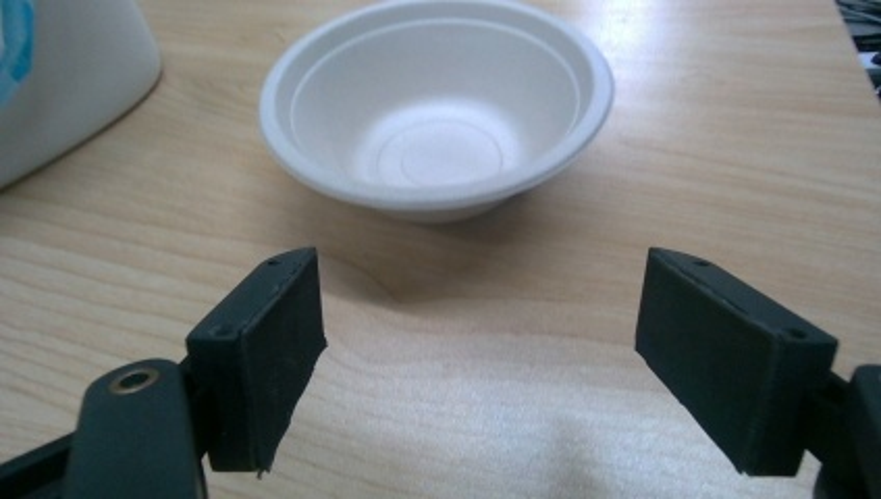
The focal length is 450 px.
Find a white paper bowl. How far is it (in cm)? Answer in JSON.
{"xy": [435, 100], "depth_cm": 22.6}
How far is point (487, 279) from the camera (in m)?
0.170
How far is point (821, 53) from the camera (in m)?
0.240
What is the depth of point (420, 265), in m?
0.176
